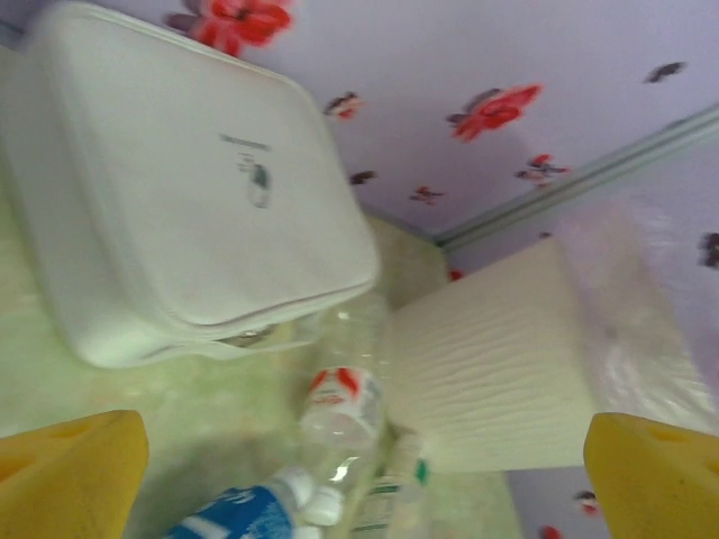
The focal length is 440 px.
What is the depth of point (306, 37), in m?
0.408
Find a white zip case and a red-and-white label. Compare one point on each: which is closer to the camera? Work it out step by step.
White zip case: at (181, 190), depth ≈ 27.4 cm
Red-and-white label: at (348, 390), depth ≈ 38.5 cm
Depths: 27.4 < 38.5
Closer to the camera: white zip case
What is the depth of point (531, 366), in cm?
41.4
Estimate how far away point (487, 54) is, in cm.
47.3
